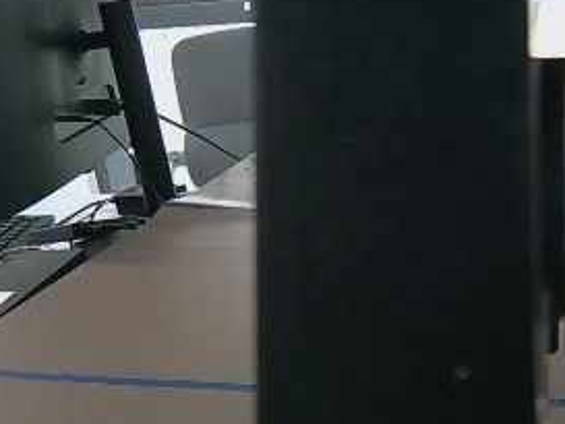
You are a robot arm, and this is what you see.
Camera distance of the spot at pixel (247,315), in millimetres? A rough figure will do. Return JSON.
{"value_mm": 825}
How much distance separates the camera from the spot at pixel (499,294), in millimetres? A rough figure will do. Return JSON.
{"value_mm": 109}
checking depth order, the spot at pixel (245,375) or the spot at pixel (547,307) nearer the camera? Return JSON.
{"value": "spot at pixel (547,307)"}
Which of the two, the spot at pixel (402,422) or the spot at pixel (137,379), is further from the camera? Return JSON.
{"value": "spot at pixel (137,379)"}
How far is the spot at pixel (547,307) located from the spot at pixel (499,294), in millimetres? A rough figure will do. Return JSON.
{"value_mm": 23}
